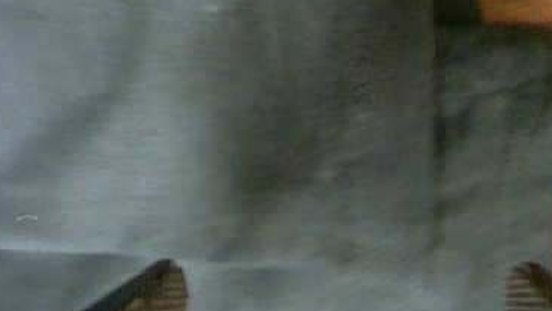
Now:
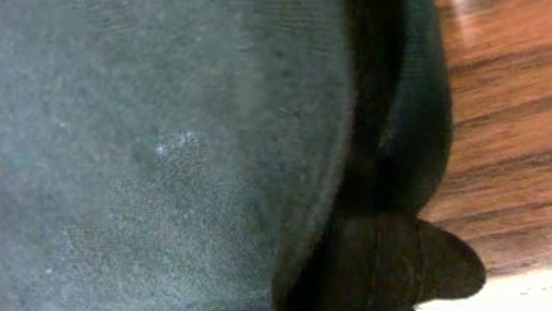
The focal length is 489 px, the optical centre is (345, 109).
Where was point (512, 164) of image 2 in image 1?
[499, 0]
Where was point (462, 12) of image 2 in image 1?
out of view
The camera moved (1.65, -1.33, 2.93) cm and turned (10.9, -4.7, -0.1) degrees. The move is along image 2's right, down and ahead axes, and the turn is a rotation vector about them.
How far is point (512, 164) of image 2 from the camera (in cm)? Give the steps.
Match in image 1: (499, 0)
Lens distortion: small
With the camera's turn undone = (499, 0) rotated by (-10.9, 4.7, 0.1) degrees = (540, 93)
Disparity in y = 93 - 164 = -71 px
Pixels from centre = 93 - 109 = -16 px
Depth = (focal length * move down - pixels from centre * move ahead) / disparity = (489 * (-1.33) - (-16) * 2.93) / (-71) = (-650.37 - (-46.88)) / (-71) = -603.49 / (-71) = 8.5 cm
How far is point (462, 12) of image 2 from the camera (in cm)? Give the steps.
Match in image 1: out of view, so can't triangulate
Depth by eye ≈ 7.7 cm
